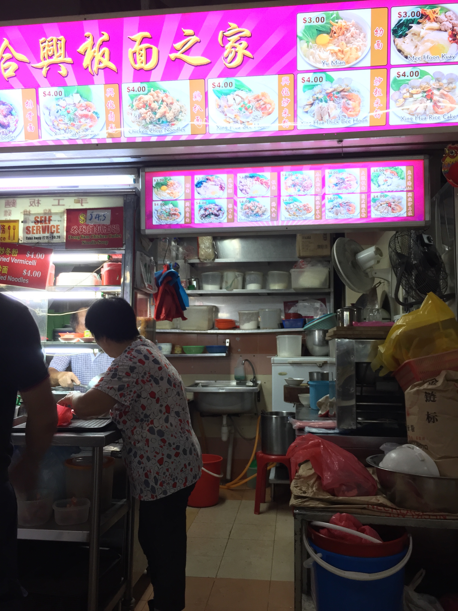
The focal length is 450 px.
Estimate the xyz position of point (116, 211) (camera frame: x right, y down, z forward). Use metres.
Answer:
(-0.82, -0.68, 3.24)

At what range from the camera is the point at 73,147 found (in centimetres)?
254

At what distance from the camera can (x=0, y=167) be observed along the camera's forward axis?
10.2 feet

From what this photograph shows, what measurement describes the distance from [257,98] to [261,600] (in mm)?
3008

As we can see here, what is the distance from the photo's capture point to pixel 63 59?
2.51 meters

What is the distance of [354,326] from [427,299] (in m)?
0.45

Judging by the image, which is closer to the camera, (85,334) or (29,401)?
(29,401)

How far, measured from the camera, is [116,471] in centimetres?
271

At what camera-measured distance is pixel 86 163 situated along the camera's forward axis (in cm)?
300

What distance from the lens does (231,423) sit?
5793 mm

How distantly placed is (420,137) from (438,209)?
56 centimetres

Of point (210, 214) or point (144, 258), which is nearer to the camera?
point (210, 214)

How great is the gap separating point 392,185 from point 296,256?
3044 mm

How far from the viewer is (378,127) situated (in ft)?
7.69

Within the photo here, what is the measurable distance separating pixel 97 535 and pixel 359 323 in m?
1.84

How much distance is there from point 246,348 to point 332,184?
3.44 meters

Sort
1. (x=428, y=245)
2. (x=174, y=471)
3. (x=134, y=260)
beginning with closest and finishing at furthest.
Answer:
(x=174, y=471) < (x=428, y=245) < (x=134, y=260)

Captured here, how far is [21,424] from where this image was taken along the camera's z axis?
231cm

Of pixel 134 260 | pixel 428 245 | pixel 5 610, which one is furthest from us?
pixel 134 260

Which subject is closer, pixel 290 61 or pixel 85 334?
pixel 290 61

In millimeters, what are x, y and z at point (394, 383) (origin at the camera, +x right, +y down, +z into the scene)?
(920, 434, 2477)

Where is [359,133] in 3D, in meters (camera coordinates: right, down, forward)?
(0.69, -0.91, 2.36)

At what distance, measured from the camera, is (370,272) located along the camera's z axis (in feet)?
11.2
